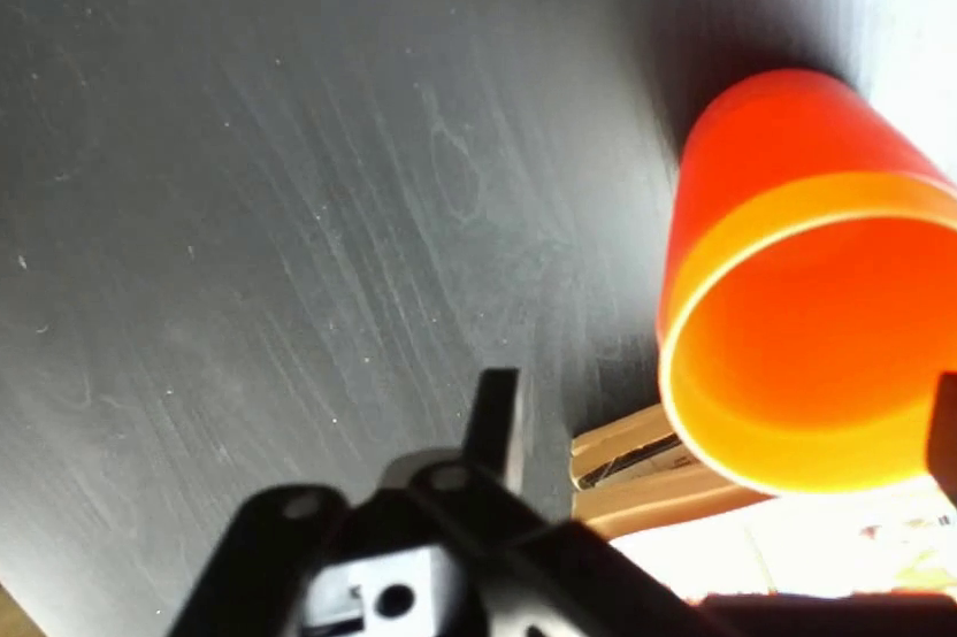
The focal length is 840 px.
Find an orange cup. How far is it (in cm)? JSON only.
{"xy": [849, 286], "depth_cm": 23.4}
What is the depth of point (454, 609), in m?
0.12
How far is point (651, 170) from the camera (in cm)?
26.2
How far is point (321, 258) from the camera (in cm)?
28.8
